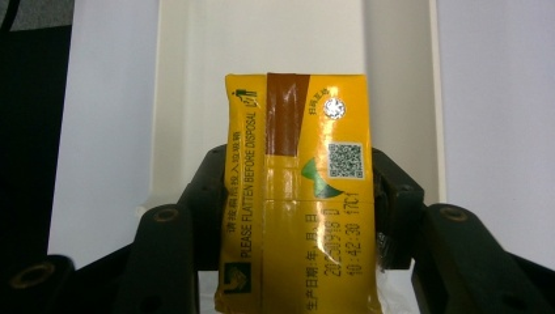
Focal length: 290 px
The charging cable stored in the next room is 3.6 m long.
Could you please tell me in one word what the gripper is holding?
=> Carton
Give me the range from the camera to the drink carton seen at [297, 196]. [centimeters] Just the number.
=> 7.8
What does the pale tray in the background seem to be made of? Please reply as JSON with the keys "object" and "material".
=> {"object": "pale tray", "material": "plastic"}
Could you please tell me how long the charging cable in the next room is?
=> It is 3.6 m long.
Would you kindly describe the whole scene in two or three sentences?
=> A black gripper holds a yellow carton printed with Chinese and English text, a QR code and a date stamp. Behind it is an off-white tray on a pale surface, with a dark area along the left side of the view.
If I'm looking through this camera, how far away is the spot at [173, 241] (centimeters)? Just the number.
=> 6.0
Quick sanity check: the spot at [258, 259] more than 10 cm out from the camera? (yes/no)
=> no
